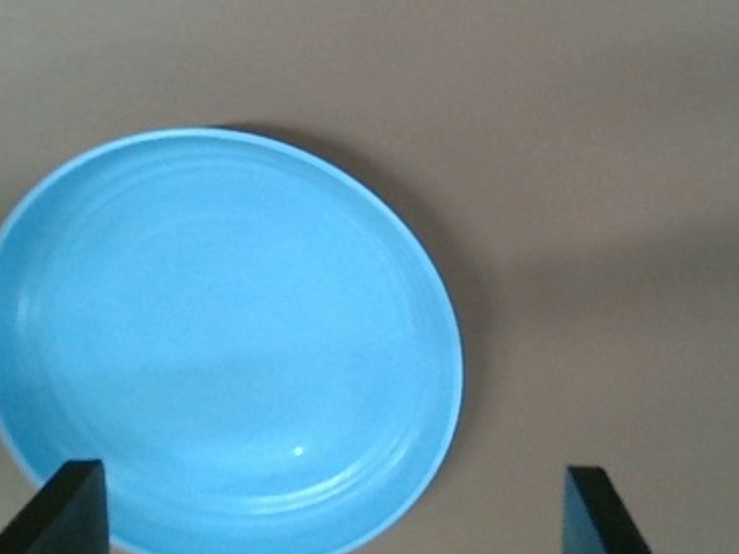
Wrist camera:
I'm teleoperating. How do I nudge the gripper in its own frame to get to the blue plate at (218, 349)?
0.062 meters to the left / 0.023 meters down / 0.168 meters forward
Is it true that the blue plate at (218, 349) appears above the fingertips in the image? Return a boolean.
True
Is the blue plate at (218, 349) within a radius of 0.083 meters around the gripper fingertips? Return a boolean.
False
